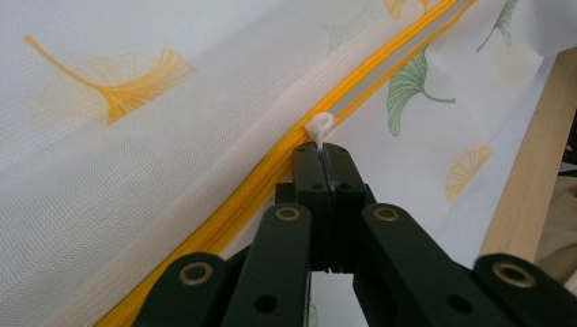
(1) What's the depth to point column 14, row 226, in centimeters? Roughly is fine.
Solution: 8 centimeters
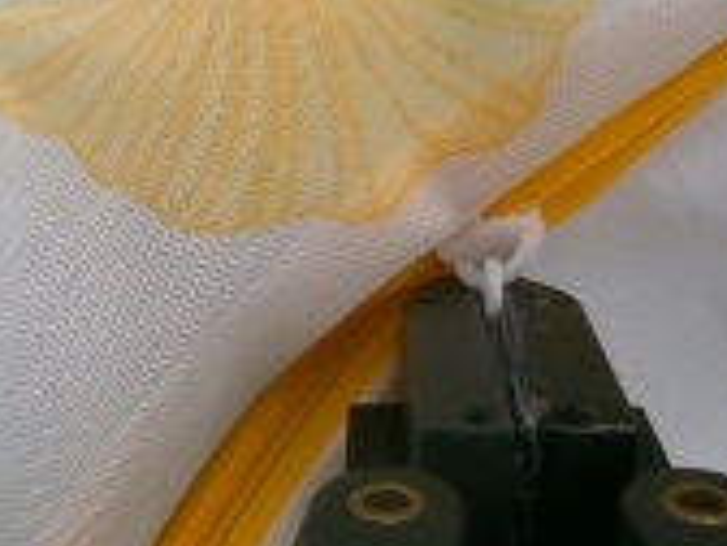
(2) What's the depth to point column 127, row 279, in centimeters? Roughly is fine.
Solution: 10 centimeters
